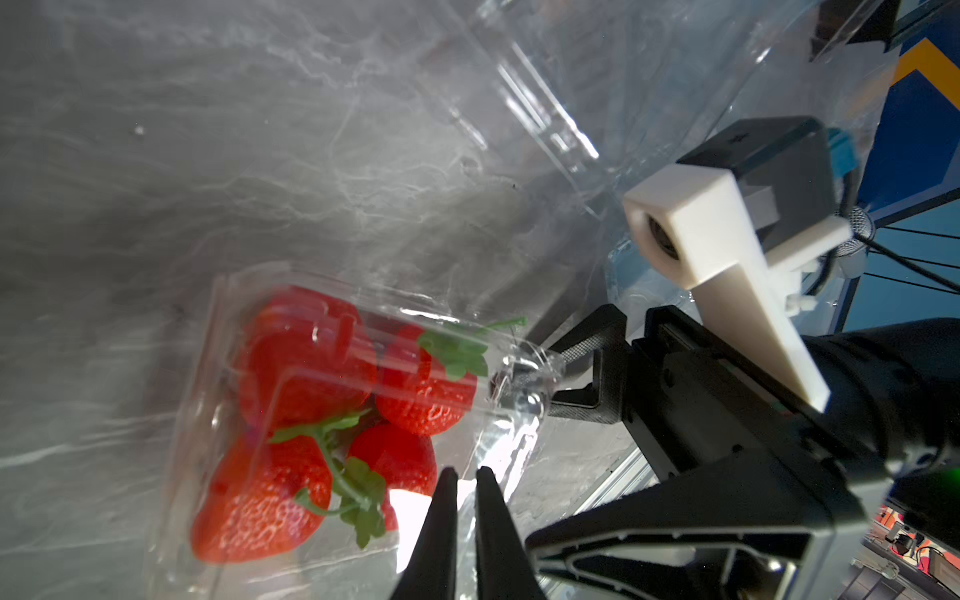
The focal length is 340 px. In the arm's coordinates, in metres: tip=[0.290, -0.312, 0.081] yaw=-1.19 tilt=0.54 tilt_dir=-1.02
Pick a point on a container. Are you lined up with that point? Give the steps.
Container: at (451, 401)
Going straight down, the gripper lands at: (425, 413)
Error right in the image: about 0.011 m
Error up in the image: about 0.000 m
Image right, in the arm's axes = (cos(yaw), sin(yaw)) = (cos(-1.19), sin(-1.19)) = (0.372, -0.928)
Image up, in the arm's axes = (-sin(yaw), cos(yaw)) = (0.928, 0.372)
Move = error right * image right + error up * image up = 0.011 * (0.372, -0.928) + 0.000 * (0.928, 0.372) = (0.004, -0.010) m
Target = tip + move = (0.290, -0.312) + (0.004, -0.010) = (0.294, -0.322) m
Distance to move = sqrt(0.004^2 + (-0.010)^2) = 0.011 m
Lined up (within 0.02 m)? 0.011 < 0.02, so yes
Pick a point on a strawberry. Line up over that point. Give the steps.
Strawberry: at (255, 521)
Going straight down, the gripper lands at: (425, 413)
Error right in the image: about -0.056 m
Error up in the image: about -0.012 m
Image right, in the arm's axes = (cos(yaw), sin(yaw)) = (cos(-1.19), sin(-1.19)) = (0.372, -0.928)
Image up, in the arm's axes = (-sin(yaw), cos(yaw)) = (0.928, 0.372)
Move = error right * image right + error up * image up = -0.056 * (0.372, -0.928) + (-0.012) * (0.928, 0.372) = (-0.032, 0.048) m
Target = tip + move = (0.290, -0.312) + (-0.032, 0.048) = (0.258, -0.264) m
Distance to move = sqrt((-0.032)^2 + 0.048^2) = 0.058 m
Lined up already (within 0.02 m)? 0.058 >= 0.02, so no
